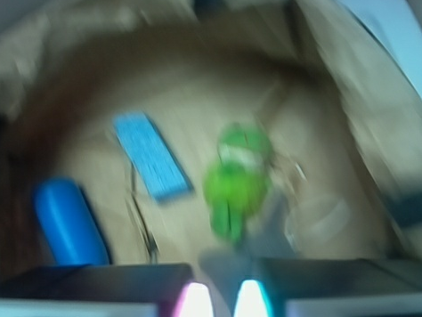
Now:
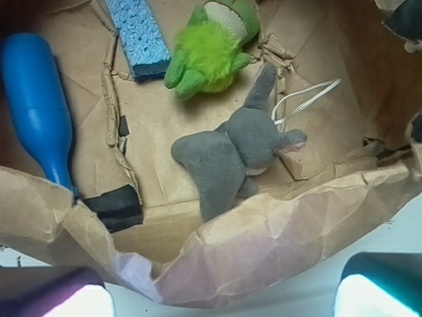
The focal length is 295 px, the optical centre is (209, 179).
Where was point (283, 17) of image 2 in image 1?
[284, 123]
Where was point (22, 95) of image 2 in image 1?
[61, 238]
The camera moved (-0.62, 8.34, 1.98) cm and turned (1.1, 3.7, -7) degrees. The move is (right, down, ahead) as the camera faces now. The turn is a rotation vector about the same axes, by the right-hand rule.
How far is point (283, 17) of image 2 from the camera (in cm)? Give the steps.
In image 1: (284, 123)
Lens distortion: too large to triangulate
Estimated depth ≈ 20.2 cm
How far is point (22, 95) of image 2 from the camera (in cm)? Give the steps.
In image 1: (61, 238)
Lens distortion: too large to triangulate
Estimated depth ≈ 17.6 cm
